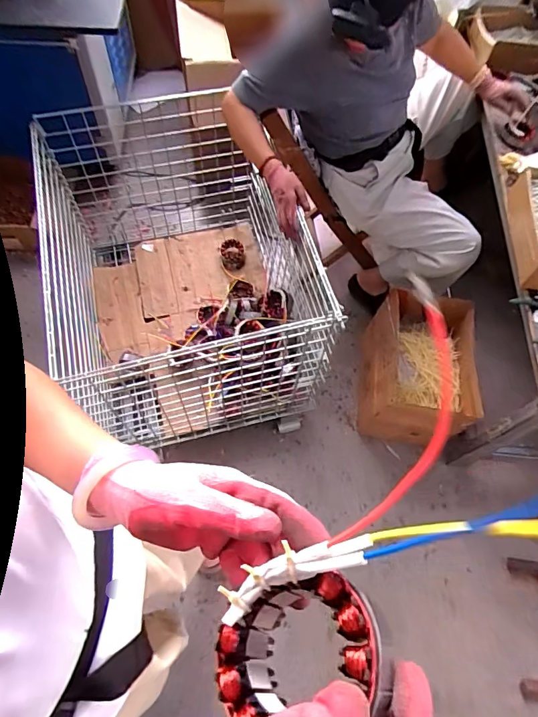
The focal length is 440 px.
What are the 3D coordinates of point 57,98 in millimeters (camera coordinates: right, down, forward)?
(-618, -758, 1276)

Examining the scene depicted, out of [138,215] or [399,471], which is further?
[138,215]

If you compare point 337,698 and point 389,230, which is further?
point 389,230

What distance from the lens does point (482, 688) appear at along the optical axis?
1116 mm

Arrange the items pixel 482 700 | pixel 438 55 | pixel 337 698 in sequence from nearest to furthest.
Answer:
pixel 337 698 → pixel 482 700 → pixel 438 55

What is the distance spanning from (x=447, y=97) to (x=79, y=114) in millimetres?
1068

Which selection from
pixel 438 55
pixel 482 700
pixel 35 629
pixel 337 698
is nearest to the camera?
pixel 337 698

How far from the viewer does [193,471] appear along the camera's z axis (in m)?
0.297

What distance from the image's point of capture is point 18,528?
11.88 inches

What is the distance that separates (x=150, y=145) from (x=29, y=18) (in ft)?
1.307

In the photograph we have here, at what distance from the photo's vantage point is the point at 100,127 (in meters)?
1.275

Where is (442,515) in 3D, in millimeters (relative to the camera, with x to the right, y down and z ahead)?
(513, 464, 1292)

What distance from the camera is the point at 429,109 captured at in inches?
52.25

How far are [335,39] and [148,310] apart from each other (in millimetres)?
922

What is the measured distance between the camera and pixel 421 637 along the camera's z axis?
117.0 centimetres

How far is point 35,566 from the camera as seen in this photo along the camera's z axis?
312 millimetres

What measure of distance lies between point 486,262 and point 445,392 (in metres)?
0.763

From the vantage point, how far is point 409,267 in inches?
53.67

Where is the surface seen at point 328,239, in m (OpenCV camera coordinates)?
(0.257, -0.513, 1.879)

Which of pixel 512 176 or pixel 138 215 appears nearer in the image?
pixel 512 176

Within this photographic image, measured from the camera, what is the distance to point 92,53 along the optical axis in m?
1.242

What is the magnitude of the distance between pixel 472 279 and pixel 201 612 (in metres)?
1.545

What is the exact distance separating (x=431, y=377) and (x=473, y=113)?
2.786 ft
